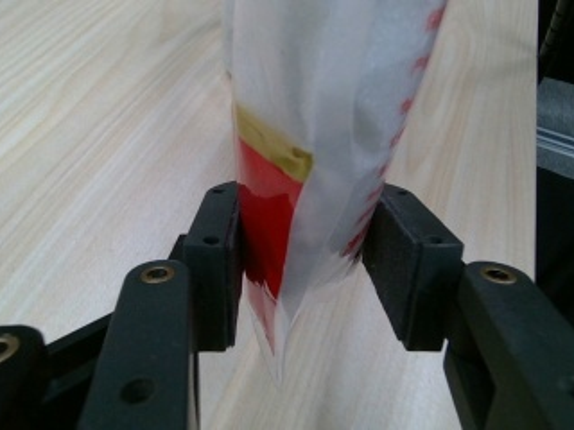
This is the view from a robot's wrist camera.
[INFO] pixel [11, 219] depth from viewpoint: 17.2 centimeters
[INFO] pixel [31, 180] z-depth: 18.5 centimeters
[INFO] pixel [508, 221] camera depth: 19.5 centimeters
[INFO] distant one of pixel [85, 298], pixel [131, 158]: pixel [131, 158]
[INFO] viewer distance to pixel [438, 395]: 14.5 centimeters
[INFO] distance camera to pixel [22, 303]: 15.1 centimeters
